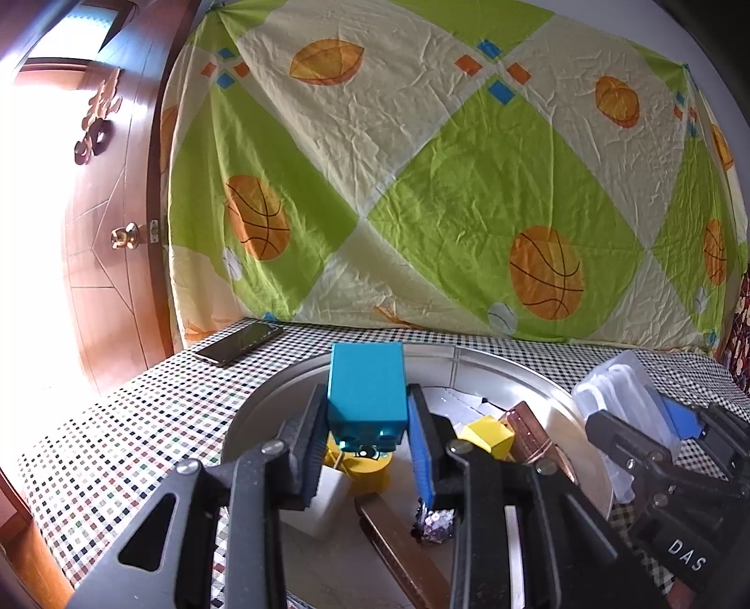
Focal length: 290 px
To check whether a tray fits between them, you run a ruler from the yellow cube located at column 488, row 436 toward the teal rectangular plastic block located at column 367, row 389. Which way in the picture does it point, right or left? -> left
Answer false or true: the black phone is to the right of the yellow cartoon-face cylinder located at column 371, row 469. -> false
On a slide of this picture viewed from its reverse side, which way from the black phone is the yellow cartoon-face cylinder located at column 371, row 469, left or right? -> left
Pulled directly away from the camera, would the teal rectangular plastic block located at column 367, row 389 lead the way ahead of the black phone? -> no
